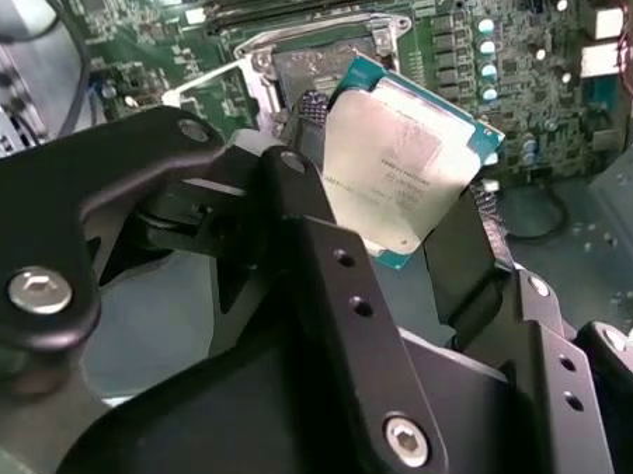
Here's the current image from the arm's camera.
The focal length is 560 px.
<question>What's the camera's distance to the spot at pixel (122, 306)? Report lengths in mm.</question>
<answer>355 mm</answer>
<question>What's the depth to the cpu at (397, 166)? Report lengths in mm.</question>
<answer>144 mm</answer>
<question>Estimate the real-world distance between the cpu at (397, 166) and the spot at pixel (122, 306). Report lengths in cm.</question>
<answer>26.1 cm</answer>
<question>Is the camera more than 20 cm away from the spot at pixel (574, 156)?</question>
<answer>yes</answer>
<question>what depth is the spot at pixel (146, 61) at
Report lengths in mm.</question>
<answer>331 mm</answer>
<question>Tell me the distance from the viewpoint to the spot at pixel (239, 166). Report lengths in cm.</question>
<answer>11.2 cm</answer>
